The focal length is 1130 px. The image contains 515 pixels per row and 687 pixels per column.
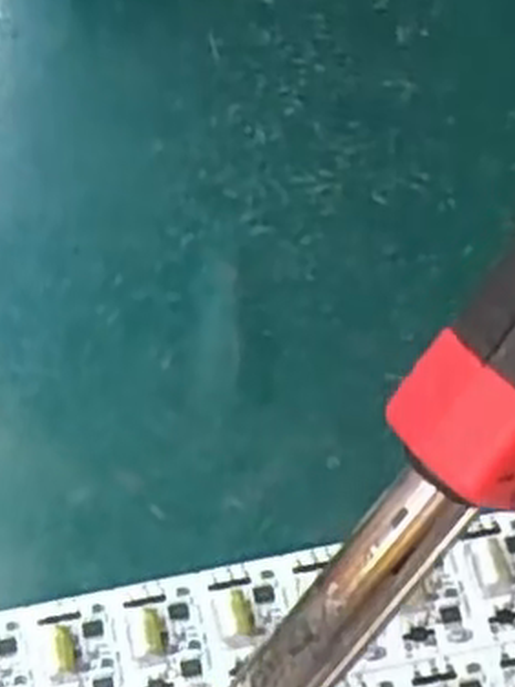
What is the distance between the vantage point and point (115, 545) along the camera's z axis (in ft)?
0.980

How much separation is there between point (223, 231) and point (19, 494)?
10.3 cm

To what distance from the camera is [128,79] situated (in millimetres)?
388

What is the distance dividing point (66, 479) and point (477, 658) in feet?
0.393

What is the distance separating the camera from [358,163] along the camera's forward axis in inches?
14.36

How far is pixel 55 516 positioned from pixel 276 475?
0.062 meters

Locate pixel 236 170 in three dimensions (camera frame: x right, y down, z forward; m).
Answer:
(-0.007, -0.054, 0.363)

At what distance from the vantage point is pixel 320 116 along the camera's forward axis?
0.374 m

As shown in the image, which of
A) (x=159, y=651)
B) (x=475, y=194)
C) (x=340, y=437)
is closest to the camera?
(x=159, y=651)

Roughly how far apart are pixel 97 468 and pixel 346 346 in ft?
0.263

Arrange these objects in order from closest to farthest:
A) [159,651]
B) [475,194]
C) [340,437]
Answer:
[159,651]
[340,437]
[475,194]

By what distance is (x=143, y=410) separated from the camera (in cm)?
32.0

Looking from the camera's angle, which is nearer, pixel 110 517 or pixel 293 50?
pixel 110 517

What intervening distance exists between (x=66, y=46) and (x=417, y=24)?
0.387ft

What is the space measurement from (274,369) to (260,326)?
15 millimetres

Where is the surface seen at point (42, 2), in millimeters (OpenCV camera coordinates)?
(-74, -117, 401)

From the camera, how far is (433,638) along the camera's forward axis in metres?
0.284

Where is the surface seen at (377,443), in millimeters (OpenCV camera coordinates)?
(33, 28, 313)

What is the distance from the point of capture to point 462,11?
39.2 cm

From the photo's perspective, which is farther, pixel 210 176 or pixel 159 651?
pixel 210 176

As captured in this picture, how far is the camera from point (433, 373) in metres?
0.213

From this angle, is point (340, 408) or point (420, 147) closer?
point (340, 408)

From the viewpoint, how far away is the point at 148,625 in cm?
27.8
